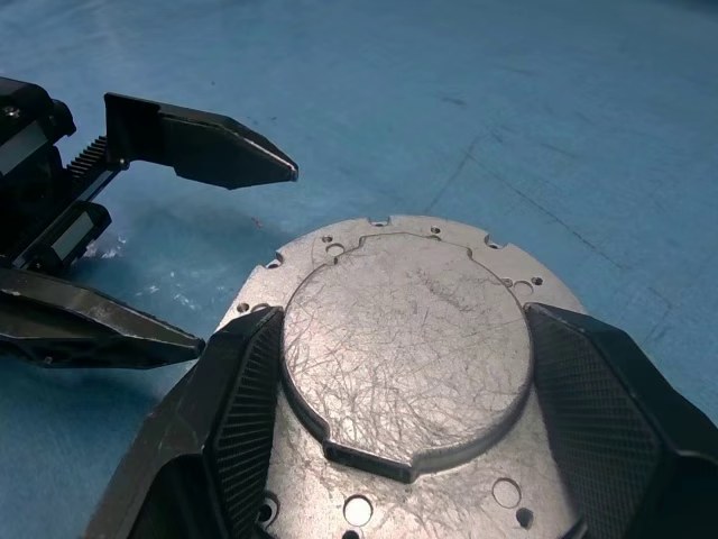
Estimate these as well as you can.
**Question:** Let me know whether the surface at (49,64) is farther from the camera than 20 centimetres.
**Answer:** yes

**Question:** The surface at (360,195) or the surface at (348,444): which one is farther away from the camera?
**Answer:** the surface at (360,195)

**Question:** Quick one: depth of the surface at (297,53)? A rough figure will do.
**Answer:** about 31 centimetres

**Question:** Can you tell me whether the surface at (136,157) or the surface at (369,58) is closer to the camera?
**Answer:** the surface at (136,157)

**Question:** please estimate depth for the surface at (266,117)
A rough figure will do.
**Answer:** about 25 centimetres

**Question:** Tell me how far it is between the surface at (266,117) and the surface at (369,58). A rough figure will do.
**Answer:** about 10 centimetres

